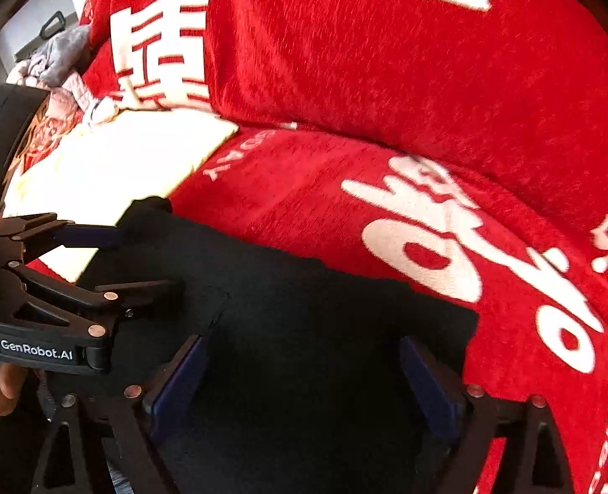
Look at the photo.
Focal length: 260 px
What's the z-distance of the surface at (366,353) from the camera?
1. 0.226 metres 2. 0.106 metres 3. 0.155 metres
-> 2
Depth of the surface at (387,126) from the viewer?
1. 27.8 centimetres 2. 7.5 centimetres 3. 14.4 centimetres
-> 1
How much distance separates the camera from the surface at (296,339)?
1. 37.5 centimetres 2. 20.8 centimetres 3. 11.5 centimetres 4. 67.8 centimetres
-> 3
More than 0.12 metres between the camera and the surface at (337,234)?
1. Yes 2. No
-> 1
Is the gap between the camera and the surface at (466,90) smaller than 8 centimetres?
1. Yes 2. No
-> 2
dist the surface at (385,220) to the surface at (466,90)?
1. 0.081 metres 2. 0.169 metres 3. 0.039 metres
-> 2
